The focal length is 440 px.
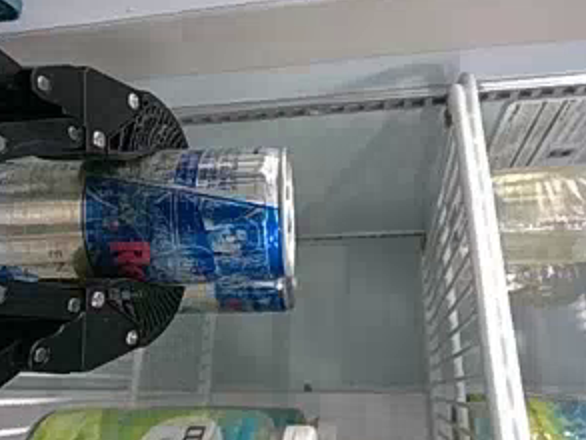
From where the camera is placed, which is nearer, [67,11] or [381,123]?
[67,11]

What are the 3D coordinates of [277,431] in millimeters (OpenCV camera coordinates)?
(-9, 130, 268)

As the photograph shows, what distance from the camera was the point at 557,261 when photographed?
0.835ft

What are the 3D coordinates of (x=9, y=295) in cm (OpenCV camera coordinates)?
(-6.6, 1.7, 10.6)

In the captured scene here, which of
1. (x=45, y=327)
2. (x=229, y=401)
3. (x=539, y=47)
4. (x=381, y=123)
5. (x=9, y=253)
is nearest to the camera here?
(x=45, y=327)

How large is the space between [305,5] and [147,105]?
116mm

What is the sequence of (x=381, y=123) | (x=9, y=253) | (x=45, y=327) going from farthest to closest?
(x=381, y=123) > (x=9, y=253) > (x=45, y=327)

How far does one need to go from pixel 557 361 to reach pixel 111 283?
533 mm

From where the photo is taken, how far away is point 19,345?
0.12 meters

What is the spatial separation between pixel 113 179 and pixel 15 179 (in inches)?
1.42

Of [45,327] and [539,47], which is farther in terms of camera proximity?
[539,47]

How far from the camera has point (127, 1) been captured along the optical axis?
0.823 feet

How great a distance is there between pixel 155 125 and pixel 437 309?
1.189ft

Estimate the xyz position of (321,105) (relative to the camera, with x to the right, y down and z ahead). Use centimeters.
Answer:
(2.0, -8.1, 30.3)

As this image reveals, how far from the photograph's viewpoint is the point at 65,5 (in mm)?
260

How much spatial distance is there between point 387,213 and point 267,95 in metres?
0.24

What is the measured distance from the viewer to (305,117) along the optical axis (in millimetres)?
317

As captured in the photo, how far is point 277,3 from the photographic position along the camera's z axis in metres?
0.23

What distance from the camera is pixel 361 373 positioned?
0.53m

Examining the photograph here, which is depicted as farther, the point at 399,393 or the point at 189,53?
the point at 399,393

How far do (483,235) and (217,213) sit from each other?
0.13m

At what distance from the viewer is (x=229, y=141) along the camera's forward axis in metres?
0.35

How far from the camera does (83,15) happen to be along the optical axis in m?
0.26
